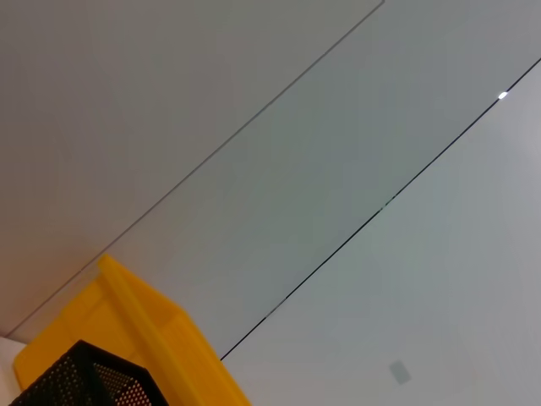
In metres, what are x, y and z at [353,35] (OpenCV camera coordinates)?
(0.090, -0.171, 0.521)

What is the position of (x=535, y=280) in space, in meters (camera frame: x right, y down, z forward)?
(0.393, 0.109, 0.756)

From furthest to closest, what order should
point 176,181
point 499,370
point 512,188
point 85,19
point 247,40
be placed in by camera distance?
point 512,188, point 499,370, point 176,181, point 247,40, point 85,19

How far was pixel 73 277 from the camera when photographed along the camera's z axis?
482mm

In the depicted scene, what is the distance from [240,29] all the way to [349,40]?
146mm

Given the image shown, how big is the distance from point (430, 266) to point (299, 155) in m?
0.34

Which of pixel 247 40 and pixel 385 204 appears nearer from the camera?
pixel 247 40

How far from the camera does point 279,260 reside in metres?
0.74

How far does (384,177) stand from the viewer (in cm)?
78.8

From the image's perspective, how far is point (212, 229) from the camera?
1.902 ft

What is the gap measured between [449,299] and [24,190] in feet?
2.03

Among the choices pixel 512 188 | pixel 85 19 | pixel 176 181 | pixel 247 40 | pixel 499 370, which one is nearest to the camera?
pixel 85 19

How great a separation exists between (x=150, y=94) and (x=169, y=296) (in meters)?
0.28

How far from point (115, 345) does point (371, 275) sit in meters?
0.51

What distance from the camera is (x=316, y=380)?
30.79 inches

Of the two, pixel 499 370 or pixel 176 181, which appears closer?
pixel 176 181

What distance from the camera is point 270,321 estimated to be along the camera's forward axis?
0.83 m

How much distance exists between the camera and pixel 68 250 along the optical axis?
0.46 m

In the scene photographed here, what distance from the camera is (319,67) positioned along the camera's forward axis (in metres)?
0.52

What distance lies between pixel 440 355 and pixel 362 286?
0.15 meters

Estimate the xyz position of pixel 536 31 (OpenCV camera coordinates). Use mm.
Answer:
(421, -269, 804)

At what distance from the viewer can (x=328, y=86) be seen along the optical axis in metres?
0.55

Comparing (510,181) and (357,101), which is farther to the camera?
(510,181)
